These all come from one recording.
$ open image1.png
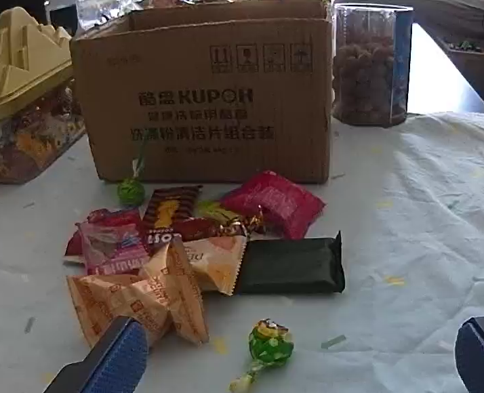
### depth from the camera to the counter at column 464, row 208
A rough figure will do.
32 centimetres.

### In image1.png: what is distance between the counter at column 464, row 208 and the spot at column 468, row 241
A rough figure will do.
4 centimetres.

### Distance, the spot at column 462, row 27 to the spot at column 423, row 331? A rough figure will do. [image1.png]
190 centimetres.

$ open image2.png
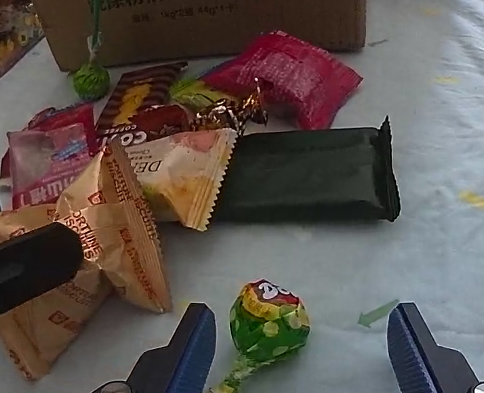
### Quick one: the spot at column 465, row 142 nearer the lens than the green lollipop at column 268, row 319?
No.

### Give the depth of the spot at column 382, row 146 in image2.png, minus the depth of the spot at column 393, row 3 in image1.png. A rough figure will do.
-156 centimetres.

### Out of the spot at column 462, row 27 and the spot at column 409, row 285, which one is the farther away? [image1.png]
The spot at column 462, row 27.

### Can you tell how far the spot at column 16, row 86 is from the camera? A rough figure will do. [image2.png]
32 centimetres.

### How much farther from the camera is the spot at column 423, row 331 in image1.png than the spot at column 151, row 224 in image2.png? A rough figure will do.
7 centimetres.

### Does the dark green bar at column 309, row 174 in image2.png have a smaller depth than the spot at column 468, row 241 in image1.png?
Yes.

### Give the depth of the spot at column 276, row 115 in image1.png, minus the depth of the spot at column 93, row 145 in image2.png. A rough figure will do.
14 centimetres.

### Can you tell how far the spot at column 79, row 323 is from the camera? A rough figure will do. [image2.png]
15 centimetres.

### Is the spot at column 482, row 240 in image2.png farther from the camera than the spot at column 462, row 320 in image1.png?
No.

